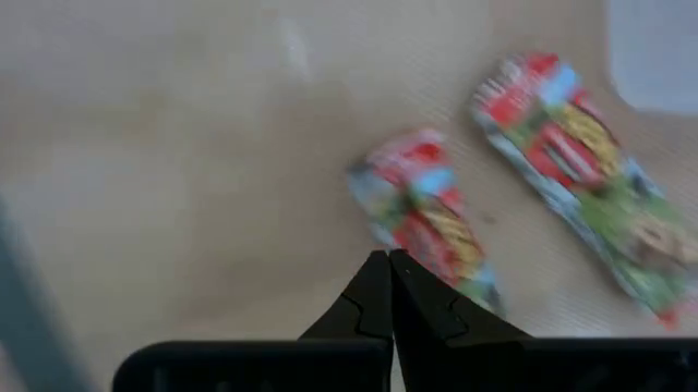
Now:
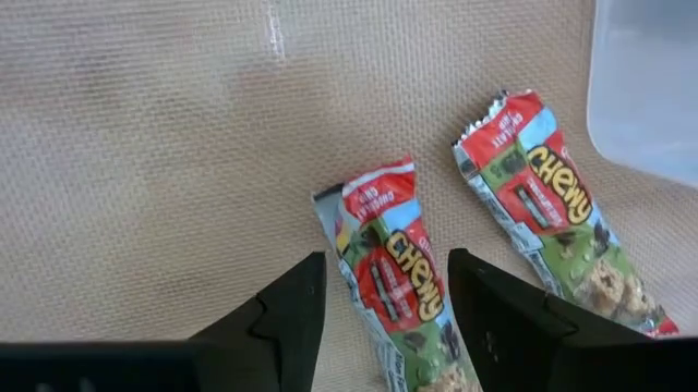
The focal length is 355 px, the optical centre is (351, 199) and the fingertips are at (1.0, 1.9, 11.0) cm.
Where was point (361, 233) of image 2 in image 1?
[397, 201]
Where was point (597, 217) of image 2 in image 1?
[633, 167]
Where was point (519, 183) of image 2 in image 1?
[546, 141]
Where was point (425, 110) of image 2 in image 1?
[443, 82]
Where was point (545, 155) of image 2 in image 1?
[572, 112]
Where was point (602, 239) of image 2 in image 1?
[642, 190]
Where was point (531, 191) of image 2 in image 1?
[560, 147]
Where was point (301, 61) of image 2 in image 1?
[322, 67]
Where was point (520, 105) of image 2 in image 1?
[541, 68]
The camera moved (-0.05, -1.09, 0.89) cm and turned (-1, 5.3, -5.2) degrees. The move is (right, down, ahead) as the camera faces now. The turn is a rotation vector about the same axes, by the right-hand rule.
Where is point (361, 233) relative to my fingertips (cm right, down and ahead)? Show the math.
Same point in image 1: (397, 201)
Lens distortion: small
With the camera's turn undone = (397, 201) rotated by (1, -5.3, 5.2) degrees = (364, 197)
Parallax in y = 197 - 233 = -36 px
Pixels from centre = 197 - 199 = -2 px
Depth = (focal length * move down - pixels from centre * move ahead) / parallax = (355 * (-1.09) - (-2) * 0.89) / (-36) = (-386.95 - (-1.78)) / (-36) = -385.17 / (-36) = 10.7 cm
Right of the camera = (x - centre x) * depth / focal length = (361 - 351) * 10.7 / 355 = 0.3 cm
Down from the camera = (y - centre y) * depth / focal length = (233 - 199) * 10.7 / 355 = 1.0 cm
Offset = (right, down, depth) - fingertips = (0.3, 1.0, 10.7) - (1.0, 1.9, 11.0) = (-0.7, -0.9, -0.3) cm
Is that point where the fingertips would close? yes
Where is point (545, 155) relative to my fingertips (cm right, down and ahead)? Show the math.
Same point in image 1: (572, 112)
Lens distortion: small
With the camera's turn undone = (572, 112) rotated by (1, -5.3, 5.2) degrees = (536, 128)
Parallax in y = 128 - 155 = -27 px
Pixels from centre = 128 - 199 = -71 px
Depth = (focal length * move down - pixels from centre * move ahead) / parallax = (355 * (-1.09) - (-71) * 0.89) / (-27) = (-386.95 - (-63.19)) / (-27) = -323.76 / (-27) = 12.0 cm
Right of the camera = (x - centre x) * depth / focal length = (545 - 351) * 12.0 / 355 = 6.6 cm
Down from the camera = (y - centre y) * depth / focal length = (155 - 199) * 12.0 / 355 = -1.5 cm
Offset = (right, down, depth) - fingertips = (6.6, -1.5, 12.0) - (1.0, 1.9, 11.0) = (5.6, -3.4, 1.0) cm
Is that point where the fingertips would close? no
